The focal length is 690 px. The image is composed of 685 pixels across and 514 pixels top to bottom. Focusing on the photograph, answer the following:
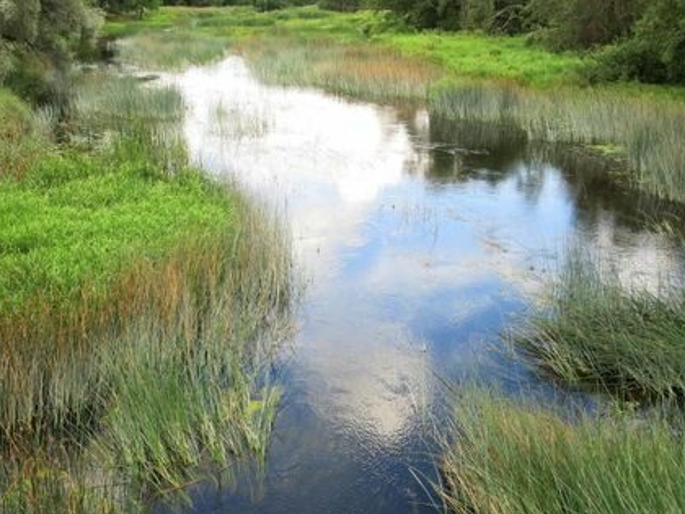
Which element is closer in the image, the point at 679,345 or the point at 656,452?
the point at 656,452

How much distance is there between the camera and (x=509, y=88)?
21.7 m

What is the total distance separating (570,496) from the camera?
4.83 metres

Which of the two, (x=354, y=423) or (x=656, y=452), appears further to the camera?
(x=354, y=423)

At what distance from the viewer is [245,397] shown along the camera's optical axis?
6.54 m

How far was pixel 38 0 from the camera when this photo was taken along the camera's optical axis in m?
19.5

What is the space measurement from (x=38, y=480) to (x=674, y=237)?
1041cm

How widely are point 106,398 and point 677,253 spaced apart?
8719mm

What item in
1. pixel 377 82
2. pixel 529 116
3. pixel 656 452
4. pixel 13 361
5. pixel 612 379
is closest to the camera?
pixel 656 452

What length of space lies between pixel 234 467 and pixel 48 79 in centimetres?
2323

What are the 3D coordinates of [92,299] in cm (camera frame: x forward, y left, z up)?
(677, 249, -42)

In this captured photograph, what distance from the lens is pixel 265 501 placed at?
18.5 feet

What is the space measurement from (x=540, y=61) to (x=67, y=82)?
60.2 ft

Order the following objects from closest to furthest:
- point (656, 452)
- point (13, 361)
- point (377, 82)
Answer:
point (656, 452) → point (13, 361) → point (377, 82)

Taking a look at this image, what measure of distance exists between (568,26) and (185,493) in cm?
2759

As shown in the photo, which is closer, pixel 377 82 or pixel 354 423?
pixel 354 423

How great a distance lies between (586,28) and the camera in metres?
27.8

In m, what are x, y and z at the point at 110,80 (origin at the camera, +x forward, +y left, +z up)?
(23.59, 8.26, 6.25)

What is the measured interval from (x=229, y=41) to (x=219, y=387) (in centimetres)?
4300

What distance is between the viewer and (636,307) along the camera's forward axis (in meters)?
7.82

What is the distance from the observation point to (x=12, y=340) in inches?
236

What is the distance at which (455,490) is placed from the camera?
215 inches

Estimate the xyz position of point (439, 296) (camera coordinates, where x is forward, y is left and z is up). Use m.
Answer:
(9.44, -1.31, -0.51)
